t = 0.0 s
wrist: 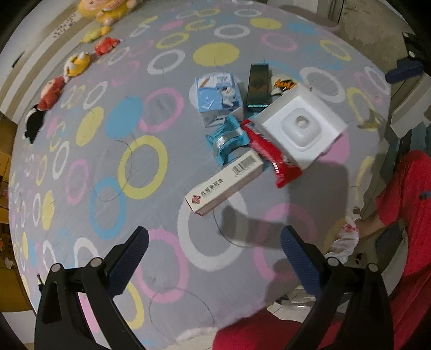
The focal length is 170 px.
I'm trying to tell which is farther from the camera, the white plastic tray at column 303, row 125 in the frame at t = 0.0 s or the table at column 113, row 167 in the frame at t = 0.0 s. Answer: the table
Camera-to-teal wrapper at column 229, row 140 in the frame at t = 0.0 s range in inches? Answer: approximately 8.3 inches
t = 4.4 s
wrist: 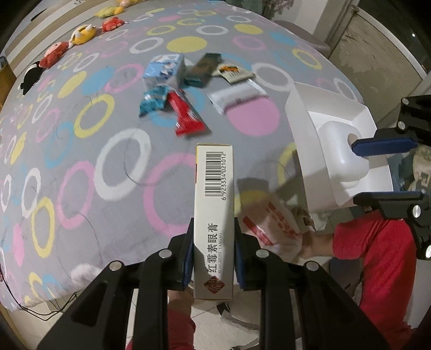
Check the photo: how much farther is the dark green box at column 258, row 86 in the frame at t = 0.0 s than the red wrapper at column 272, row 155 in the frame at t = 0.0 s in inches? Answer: approximately 1.9 inches
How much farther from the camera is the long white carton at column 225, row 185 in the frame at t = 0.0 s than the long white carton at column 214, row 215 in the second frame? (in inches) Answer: 3.7 inches
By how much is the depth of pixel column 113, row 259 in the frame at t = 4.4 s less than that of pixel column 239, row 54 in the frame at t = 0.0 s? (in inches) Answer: 4.4 inches
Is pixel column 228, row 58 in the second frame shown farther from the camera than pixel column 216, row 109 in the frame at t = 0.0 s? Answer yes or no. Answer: yes
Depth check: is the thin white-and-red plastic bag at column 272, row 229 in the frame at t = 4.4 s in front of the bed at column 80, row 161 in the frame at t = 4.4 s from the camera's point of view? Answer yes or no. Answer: no
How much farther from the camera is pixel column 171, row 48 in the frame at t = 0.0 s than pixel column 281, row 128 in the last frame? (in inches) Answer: 3.5 inches
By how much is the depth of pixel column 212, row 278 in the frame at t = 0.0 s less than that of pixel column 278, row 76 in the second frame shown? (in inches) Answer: 4.3 inches
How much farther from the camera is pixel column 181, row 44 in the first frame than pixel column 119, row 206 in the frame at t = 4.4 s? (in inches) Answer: 5.5 inches
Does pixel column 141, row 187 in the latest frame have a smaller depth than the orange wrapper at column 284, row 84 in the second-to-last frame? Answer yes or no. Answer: yes
